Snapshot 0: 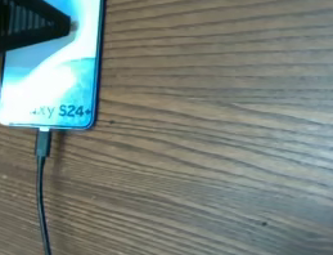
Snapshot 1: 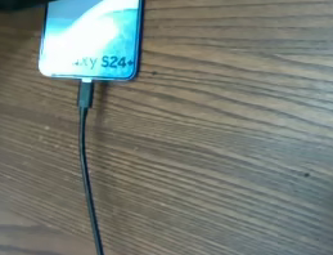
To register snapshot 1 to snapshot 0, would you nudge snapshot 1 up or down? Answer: Down.
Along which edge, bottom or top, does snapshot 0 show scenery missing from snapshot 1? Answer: Top.
